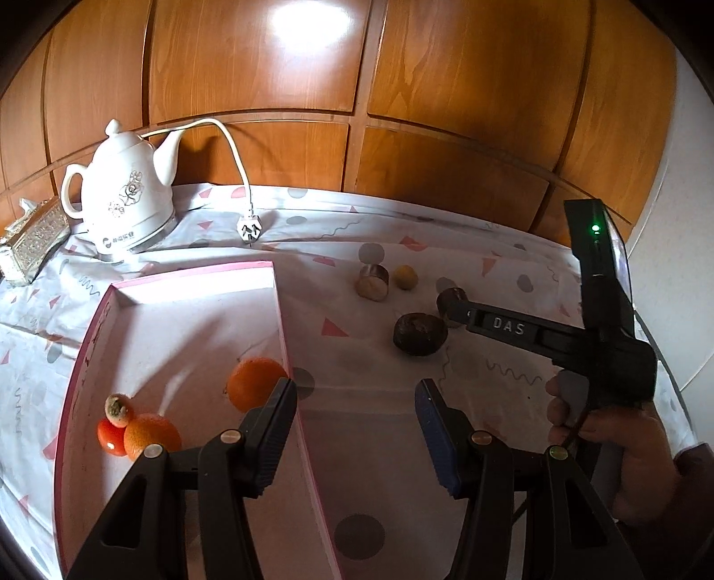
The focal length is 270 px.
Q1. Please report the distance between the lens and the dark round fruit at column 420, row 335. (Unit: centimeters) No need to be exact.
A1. 23 cm

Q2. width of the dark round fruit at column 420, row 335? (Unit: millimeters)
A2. 47 mm

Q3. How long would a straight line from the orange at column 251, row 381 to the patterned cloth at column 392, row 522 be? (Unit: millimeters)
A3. 126 mm

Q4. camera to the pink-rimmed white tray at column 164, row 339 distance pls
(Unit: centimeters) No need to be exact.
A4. 20 cm

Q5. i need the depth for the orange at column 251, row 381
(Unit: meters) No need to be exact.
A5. 0.15 m

